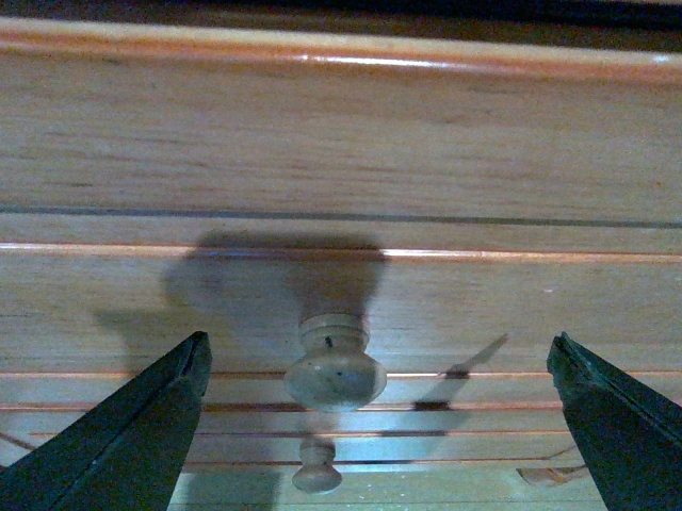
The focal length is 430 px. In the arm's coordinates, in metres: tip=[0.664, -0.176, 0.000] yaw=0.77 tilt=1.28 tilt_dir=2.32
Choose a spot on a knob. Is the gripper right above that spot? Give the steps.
Knob: at (333, 371)
Where the gripper would land: (377, 351)
Gap right in the image ≈ -0.010 m
Gap up in the image ≈ -0.008 m
Image right, in the arm's axes = (cos(yaw), sin(yaw)) = (cos(0.77), sin(0.77)) = (0.718, 0.696)
Image up, in the arm's axes = (-sin(yaw), cos(yaw)) = (-0.696, 0.718)
Move = gap right * image right + gap up * image up = -0.010 * (0.718, 0.696) + (-0.008) * (-0.696, 0.718) = (-0.002, -0.013) m
Target = tip + move = (0.664, -0.176) + (-0.002, -0.013) = (0.662, -0.189) m
Length of the move = sqrt((-0.002)^2 + (-0.013)^2) = 0.013 m
Lined up (within 0.02 m)? 0.013 < 0.02, so yes
